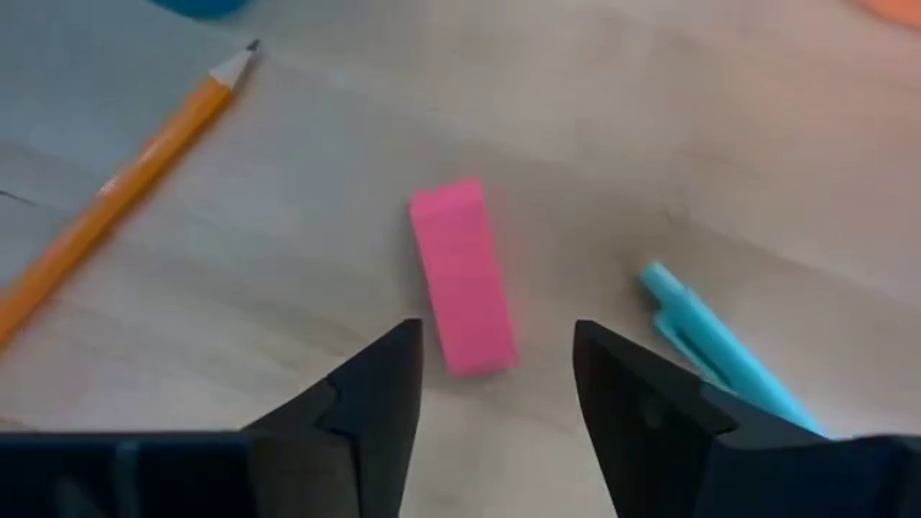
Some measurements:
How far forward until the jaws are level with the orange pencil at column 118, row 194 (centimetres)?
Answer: 2
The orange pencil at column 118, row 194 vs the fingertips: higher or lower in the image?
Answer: Higher
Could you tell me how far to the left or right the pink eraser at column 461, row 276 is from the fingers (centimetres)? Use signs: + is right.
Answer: -1
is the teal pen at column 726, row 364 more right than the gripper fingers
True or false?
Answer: True
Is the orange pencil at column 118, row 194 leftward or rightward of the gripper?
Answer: left
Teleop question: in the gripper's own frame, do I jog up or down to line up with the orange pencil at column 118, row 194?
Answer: up
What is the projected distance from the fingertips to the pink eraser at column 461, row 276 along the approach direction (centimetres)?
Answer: 2
